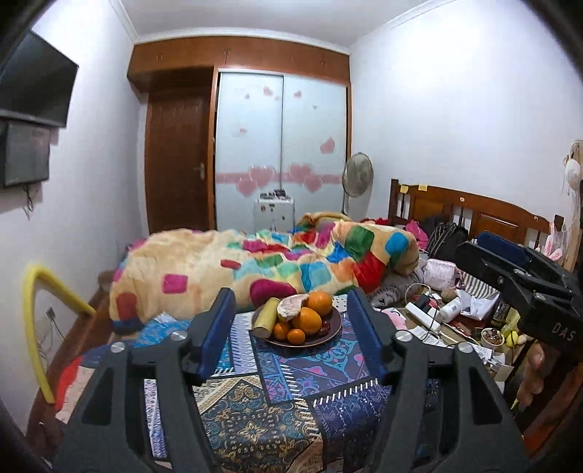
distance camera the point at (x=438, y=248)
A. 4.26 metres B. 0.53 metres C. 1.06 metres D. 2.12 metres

C.

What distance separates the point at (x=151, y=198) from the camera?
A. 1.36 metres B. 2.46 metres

B.

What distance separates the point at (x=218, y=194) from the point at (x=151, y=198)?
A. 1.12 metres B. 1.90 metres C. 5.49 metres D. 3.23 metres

A.

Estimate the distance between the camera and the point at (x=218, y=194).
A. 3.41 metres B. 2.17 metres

B.

